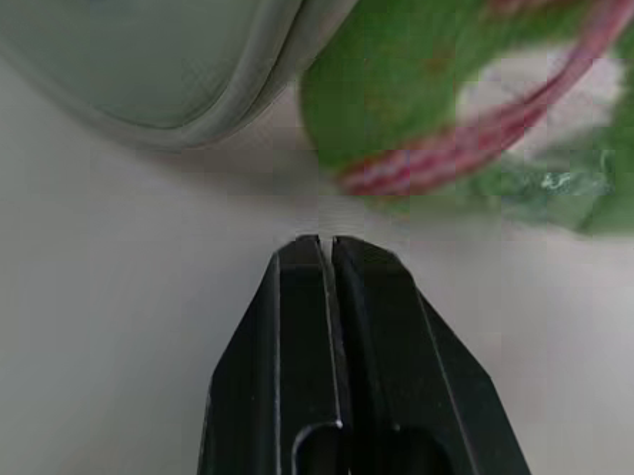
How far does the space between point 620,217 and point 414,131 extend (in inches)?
1.55

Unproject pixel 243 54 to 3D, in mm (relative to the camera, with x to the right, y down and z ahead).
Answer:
(-11, -27, 81)

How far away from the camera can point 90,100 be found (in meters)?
0.107

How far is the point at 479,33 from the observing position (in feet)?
0.277

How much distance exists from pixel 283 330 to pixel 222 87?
0.138 feet

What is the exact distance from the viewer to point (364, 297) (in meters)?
0.073

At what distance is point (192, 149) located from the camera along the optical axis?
0.343ft

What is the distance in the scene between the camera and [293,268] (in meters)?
0.076

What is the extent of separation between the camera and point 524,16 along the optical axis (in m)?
0.082

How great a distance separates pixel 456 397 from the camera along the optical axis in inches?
2.48

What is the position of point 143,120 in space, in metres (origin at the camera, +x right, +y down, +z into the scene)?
(-0.033, -0.022, 0.103)

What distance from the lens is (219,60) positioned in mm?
84

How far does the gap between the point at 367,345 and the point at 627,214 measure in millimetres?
60

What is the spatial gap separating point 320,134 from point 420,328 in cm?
4.2

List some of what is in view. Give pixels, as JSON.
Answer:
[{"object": "green plush keychain", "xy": [501, 90]}]
